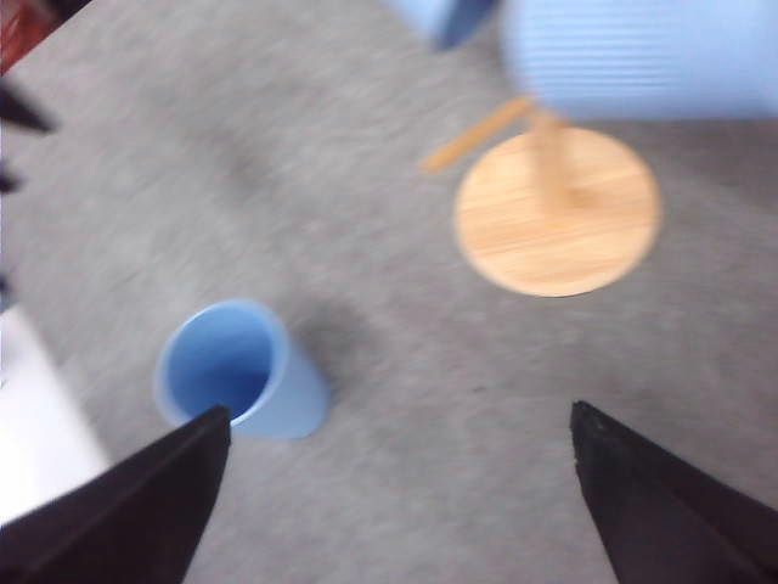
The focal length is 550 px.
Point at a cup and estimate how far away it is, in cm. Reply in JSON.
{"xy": [234, 358], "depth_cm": 38.2}
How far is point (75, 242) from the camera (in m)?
0.568
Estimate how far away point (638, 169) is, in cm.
42.3
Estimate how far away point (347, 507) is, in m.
0.386
